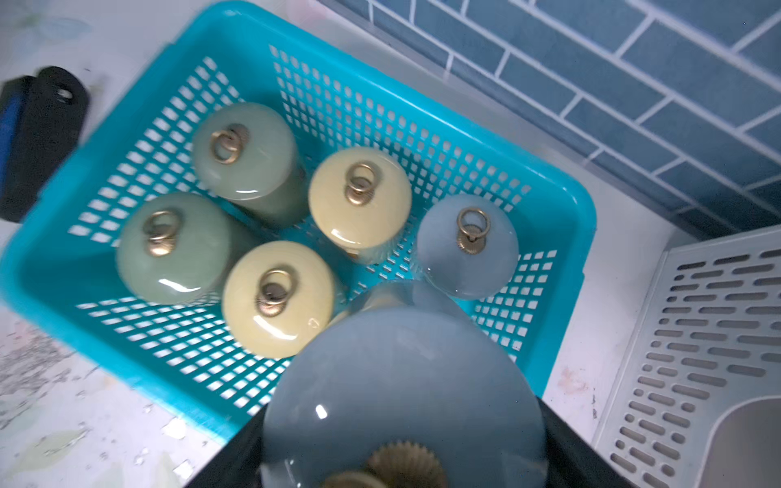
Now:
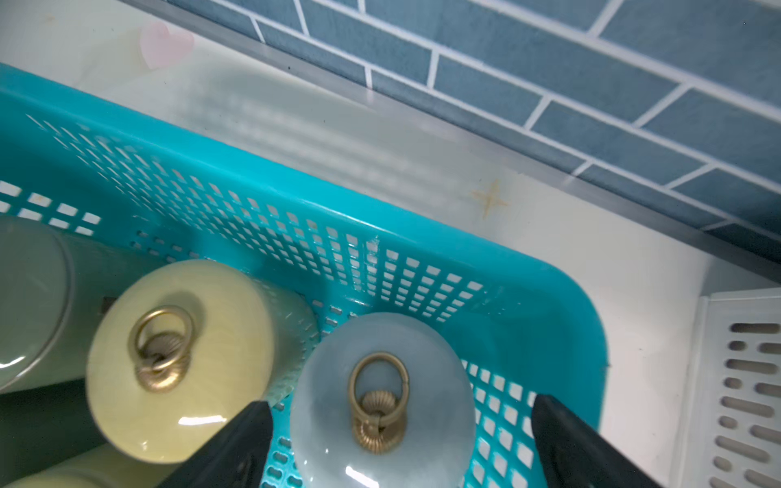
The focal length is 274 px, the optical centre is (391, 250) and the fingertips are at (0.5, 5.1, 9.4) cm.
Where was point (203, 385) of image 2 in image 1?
[379, 208]
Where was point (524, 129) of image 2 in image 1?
[559, 117]
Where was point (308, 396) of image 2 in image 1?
[433, 221]
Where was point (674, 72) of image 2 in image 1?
[663, 88]
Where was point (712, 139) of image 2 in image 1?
[683, 138]
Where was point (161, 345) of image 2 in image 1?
[360, 182]
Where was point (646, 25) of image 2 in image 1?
[650, 54]
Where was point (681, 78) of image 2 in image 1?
[667, 92]
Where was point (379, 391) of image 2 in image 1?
[473, 226]
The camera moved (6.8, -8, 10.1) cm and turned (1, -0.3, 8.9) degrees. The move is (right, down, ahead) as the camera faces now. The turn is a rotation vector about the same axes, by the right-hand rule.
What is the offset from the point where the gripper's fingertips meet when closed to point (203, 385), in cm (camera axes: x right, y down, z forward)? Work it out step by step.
In image 1: (379, 208)
Lens distortion: small
Corrected for the turn = (379, 208) rotated by (-1, 0.3, -8.9) degrees = (374, 215)
Parallax in x = 374 - 203 = 171 px
Pixels from centre = 374 - 391 = -17 px
Depth = (focal length * move right - pixels from centre * move ahead) / parallax = (274 * 6.8 - (-17) * 10.1) / 171 = (1863.2 - (-171.7)) / 171 = 2034.9 / 171 = 11.9 cm
Right of the camera: about -8.2 cm
Down from the camera: about 5.5 cm
From the fingertips = (right, down, depth) - fingertips = (-8.2, 5.5, 11.9) - (0.5, 5.1, 9.4) = (-8.7, 0.4, 2.5) cm
Would closing now pinch that exact spot? no
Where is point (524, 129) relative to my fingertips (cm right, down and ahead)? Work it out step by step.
In image 1: (559, 117)
Lens distortion: small, but non-square pixels can throw off triangulation
Depth: about 24.7 cm
Right of the camera: about 11.9 cm
Down from the camera: about -10.2 cm
From the fingertips = (right, down, depth) - fingertips = (11.9, -10.2, 24.7) - (0.5, 5.1, 9.4) = (11.4, -15.3, 15.3) cm
Would closing now pinch that exact spot? no
